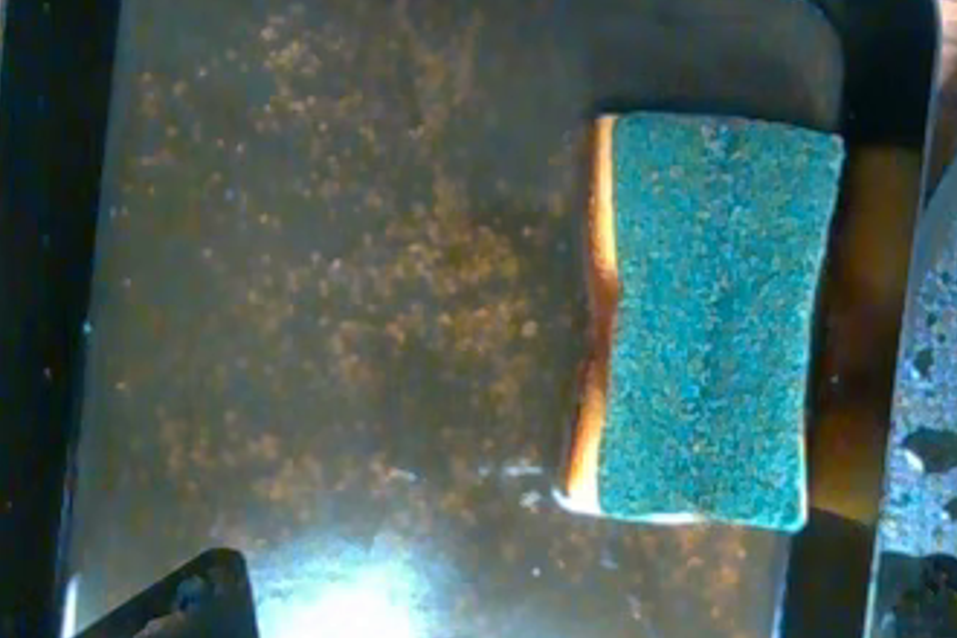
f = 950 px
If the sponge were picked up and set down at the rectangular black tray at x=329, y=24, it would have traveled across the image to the left.
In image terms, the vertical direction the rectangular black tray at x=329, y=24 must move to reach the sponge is down.
